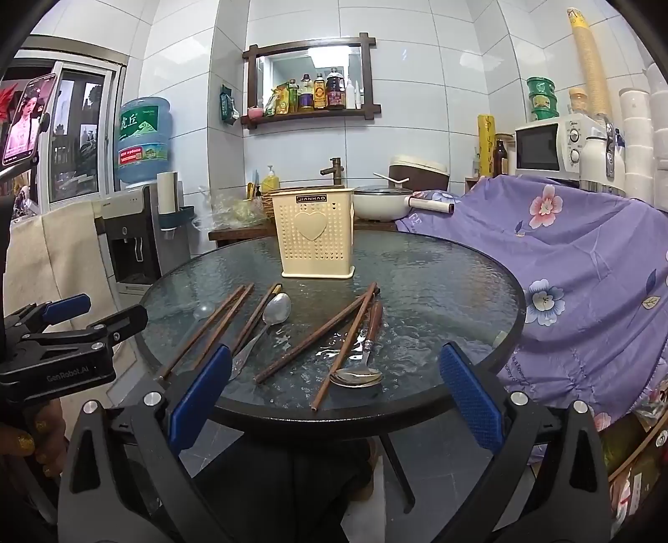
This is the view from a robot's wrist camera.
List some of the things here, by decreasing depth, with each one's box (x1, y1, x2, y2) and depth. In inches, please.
1. brass faucet: [320, 157, 344, 185]; 49.4 in
2. wood framed mirror: [241, 33, 381, 129]; 45.4 in
3. white cooking pot: [353, 185, 455, 221]; 37.5 in
4. blue water bottle: [116, 97, 172, 185]; 28.9 in
5. beige plastic utensil basket: [271, 187, 354, 279]; 17.2 in
6. wooden chopstick: [230, 283, 282, 357]; 16.2 in
7. metal spoon: [182, 302, 216, 342]; 13.5 in
8. metal spoon: [230, 293, 291, 381]; 12.9 in
9. wooden chopstick: [192, 283, 254, 369]; 12.1 in
10. wooden chopstick: [311, 282, 377, 411]; 10.9 in
11. wooden chopstick: [254, 294, 365, 385]; 9.1 in
12. metal spoon: [334, 300, 382, 385]; 8.2 in

